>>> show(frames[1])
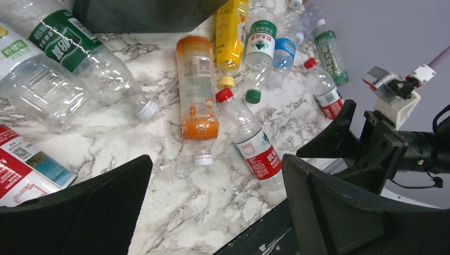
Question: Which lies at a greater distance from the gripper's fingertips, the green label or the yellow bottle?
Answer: yellow bottle

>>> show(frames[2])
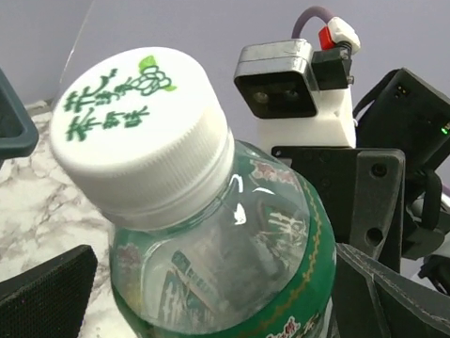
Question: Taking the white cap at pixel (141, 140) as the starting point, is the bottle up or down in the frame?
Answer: down

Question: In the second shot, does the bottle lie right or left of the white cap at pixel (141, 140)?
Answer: right

